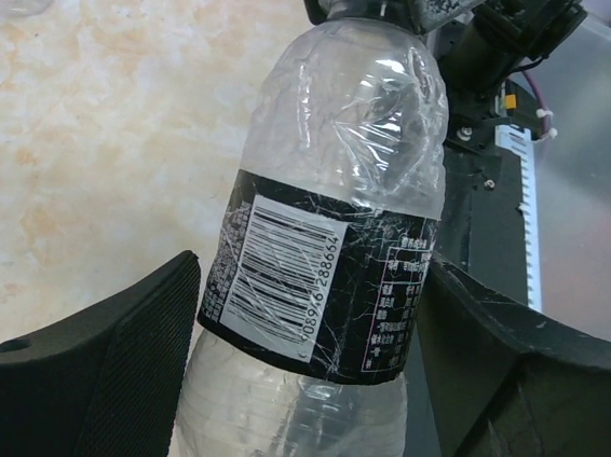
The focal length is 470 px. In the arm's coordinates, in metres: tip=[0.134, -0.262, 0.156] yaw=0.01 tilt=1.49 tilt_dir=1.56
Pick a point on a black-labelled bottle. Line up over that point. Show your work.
Black-labelled bottle: at (349, 144)
Going straight down, the gripper lands at: (306, 258)
Gap right in the image ≈ -0.007 m (as if seen from straight overhead; perspective puts the point's pixel right of the landing spot)
Gap up in the image ≈ -0.001 m
Image right, in the arm's axes = (cos(yaw), sin(yaw)) = (cos(0.01), sin(0.01)) = (1.000, 0.010)
Image up, in the arm's axes = (-sin(yaw), cos(yaw)) = (-0.010, 1.000)
Move = gap right * image right + gap up * image up = -0.007 * (1.000, 0.010) + (-0.001) * (-0.010, 1.000) = (-0.007, -0.001) m
Goal = tip + move = (0.134, -0.262) + (-0.007, -0.001) = (0.127, -0.263) m
Distance to move = sqrt((-0.007)^2 + (-0.001)^2) = 0.007 m
Lined up to begin with (within 0.02 m)? 0.007 < 0.02, so yes
